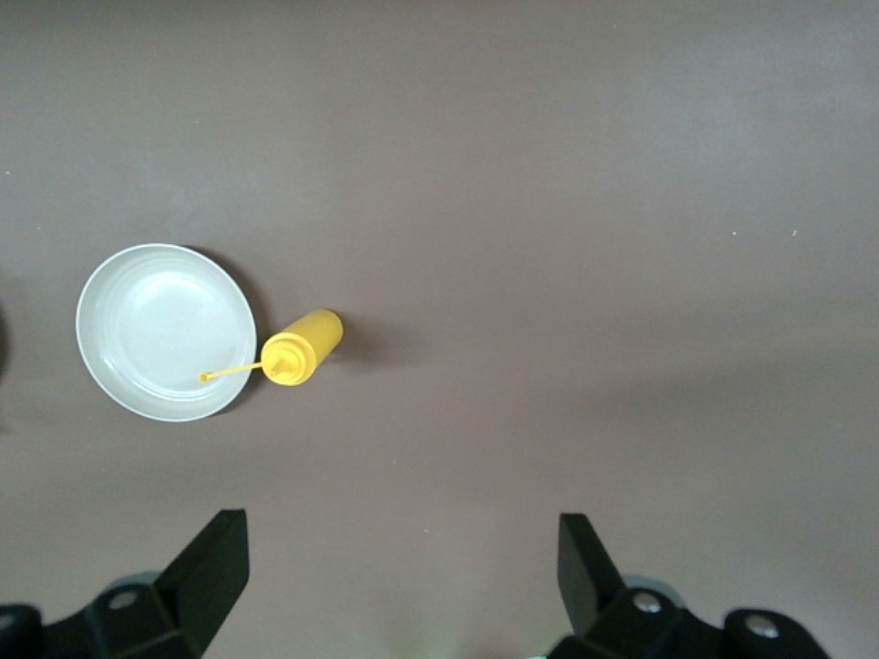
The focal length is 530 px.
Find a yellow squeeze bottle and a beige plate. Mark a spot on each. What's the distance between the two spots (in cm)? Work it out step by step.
Yellow squeeze bottle: at (302, 348), depth ≈ 45.7 cm
Beige plate: at (165, 330), depth ≈ 59.8 cm
Gap in the image plane ≈ 19.4 cm
Depth gap = 59.8 − 45.7 = 14.1 cm
Straight-line distance = √(gap in the image plane² + depth gap²) = √(19.4² + 14.1²) = 24.0 cm
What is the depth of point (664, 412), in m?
0.611
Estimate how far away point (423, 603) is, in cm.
66.3
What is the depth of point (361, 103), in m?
0.552
